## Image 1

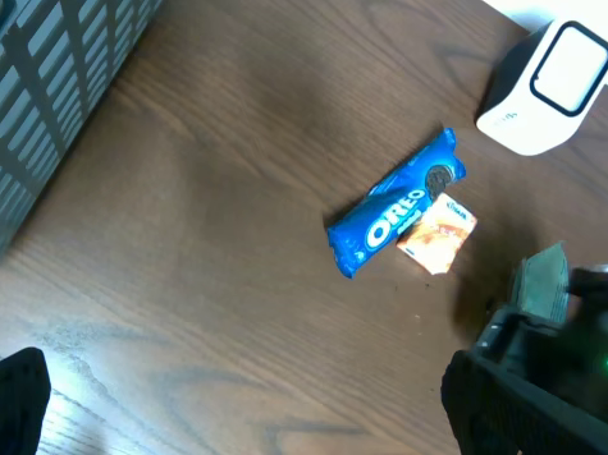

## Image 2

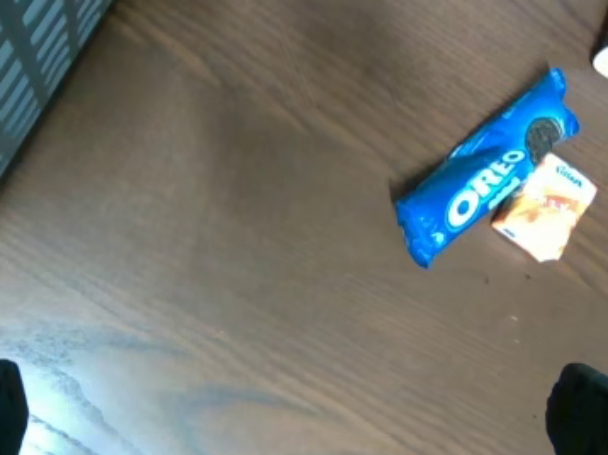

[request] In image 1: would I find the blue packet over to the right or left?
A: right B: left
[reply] A
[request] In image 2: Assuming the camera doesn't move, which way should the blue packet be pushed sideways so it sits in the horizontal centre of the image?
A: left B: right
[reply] A
